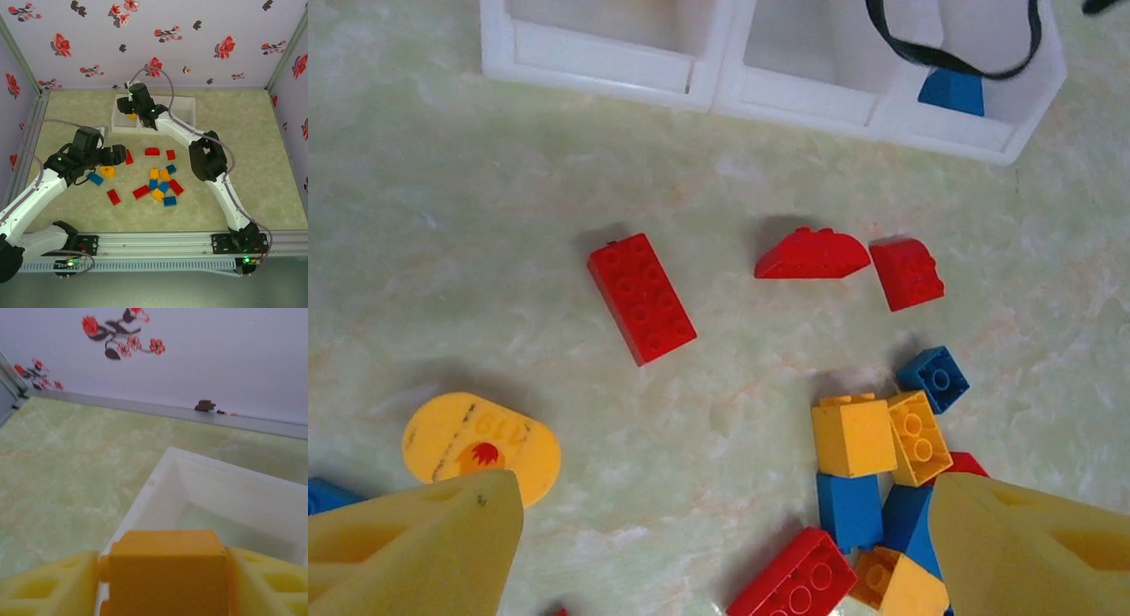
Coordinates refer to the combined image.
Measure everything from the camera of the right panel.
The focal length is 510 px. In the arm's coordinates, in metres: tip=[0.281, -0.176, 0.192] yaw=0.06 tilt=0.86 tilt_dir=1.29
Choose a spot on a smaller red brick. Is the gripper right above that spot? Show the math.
Smaller red brick: pixel (907, 271)
Where the gripper would land: (596, 455)
Error right in the picture ≈ 0.185 m
Error up in the picture ≈ 0.119 m
Picture right, in the arm's axes = (cos(yaw), sin(yaw)) = (cos(0.06), sin(0.06)) = (0.998, 0.060)
Picture up, in the arm's axes = (-sin(yaw), cos(yaw)) = (-0.060, 0.998)
Move = error right · picture right + error up · picture up = 0.185 · (0.998, 0.060) + 0.119 · (-0.060, 0.998) = (0.177, 0.130) m
Target = tip + move = (0.281, -0.176) + (0.177, 0.130) = (0.458, -0.046) m
Distance to move = √(0.177² + 0.130²) = 0.220 m
Lined up (within 0.02 m)? 0.220 ≥ 0.02, so no
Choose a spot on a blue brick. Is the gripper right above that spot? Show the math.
Blue brick: pixel (950, 93)
Where the gripper would land: (596, 455)
Error right in the picture ≈ 0.224 m
Error up in the picture ≈ 0.256 m
Picture right, in the arm's axes = (cos(yaw), sin(yaw)) = (cos(0.06), sin(0.06)) = (0.998, 0.060)
Picture up, in the arm's axes = (-sin(yaw), cos(yaw)) = (-0.060, 0.998)
Move = error right · picture right + error up · picture up = 0.224 · (0.998, 0.060) + 0.256 · (-0.060, 0.998) = (0.208, 0.269) m
Target = tip + move = (0.281, -0.176) + (0.208, 0.269) = (0.489, 0.093) m
Distance to move = √(0.208² + 0.269²) = 0.340 m
Lined up (within 0.02 m)? 0.340 ≥ 0.02, so no
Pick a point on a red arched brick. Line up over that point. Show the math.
Red arched brick: pixel (813, 255)
Where the gripper would land: (596, 455)
Error right in the picture ≈ 0.108 m
Error up in the picture ≈ 0.113 m
Picture right, in the arm's axes = (cos(yaw), sin(yaw)) = (cos(0.06), sin(0.06)) = (0.998, 0.060)
Picture up, in the arm's axes = (-sin(yaw), cos(yaw)) = (-0.060, 0.998)
Move = error right · picture right + error up · picture up = 0.108 · (0.998, 0.060) + 0.113 · (-0.060, 0.998) = (0.101, 0.119) m
Target = tip + move = (0.281, -0.176) + (0.101, 0.119) = (0.382, -0.057) m
Distance to move = √(0.101² + 0.119²) = 0.156 m
Already lined up (within 0.02 m)? 0.156 ≥ 0.02, so no
